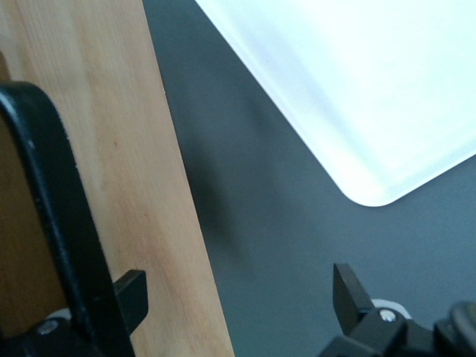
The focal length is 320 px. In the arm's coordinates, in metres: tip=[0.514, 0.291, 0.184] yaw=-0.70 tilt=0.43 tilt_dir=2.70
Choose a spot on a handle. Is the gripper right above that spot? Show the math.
Handle: at (48, 185)
Spot straight below the gripper: (324, 170)
Error right in the image ~ -0.017 m
Error up in the image ~ 0.063 m (measured in the arm's xy plane; from this camera angle, the point appears below the landing spot)
Image right, in the arm's axes = (cos(yaw), sin(yaw)) = (cos(-0.70), sin(-0.70)) = (0.765, -0.644)
Image up, in the arm's axes = (-sin(yaw), cos(yaw)) = (0.644, 0.765)
Move = error right * image right + error up * image up = -0.017 * (0.765, -0.644) + 0.063 * (0.644, 0.765) = (0.028, 0.059) m
New position = tip + move = (0.514, 0.291) + (0.028, 0.059) = (0.542, 0.350) m
Length of the move = sqrt(0.028**2 + 0.059**2) = 0.065 m
Lined up (within 0.02 m)? 0.065 >= 0.02, so no
